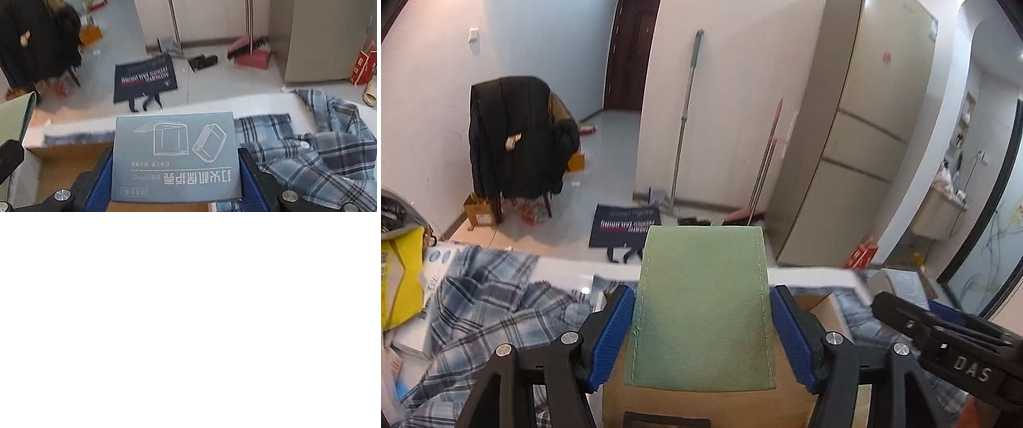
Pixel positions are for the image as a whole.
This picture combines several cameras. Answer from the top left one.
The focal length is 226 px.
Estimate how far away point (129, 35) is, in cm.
206.4
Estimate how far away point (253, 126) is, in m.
0.28
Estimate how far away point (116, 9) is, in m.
2.68
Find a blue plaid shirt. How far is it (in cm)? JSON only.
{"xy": [321, 178], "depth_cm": 18.5}
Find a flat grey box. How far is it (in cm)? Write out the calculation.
Location: (175, 156)
Opposite edges: (113, 160), (238, 156)
Size in the image = √((238 - 113)² + (160 - 156)²) = 125 px
Physical size ≈ 6.1 cm
Distance from the camera = focal length × physical size / size in the image = 226 × 6.1 / 125 = 11.0 cm
